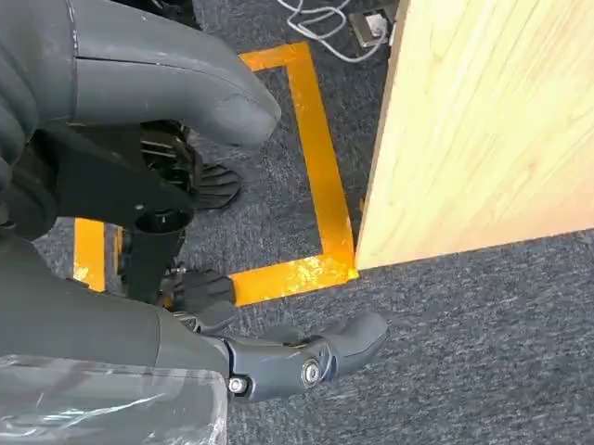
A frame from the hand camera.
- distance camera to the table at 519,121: 399 mm
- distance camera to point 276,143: 892 mm
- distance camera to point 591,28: 302 mm
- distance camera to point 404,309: 741 mm
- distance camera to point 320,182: 856 mm
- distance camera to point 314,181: 857 mm
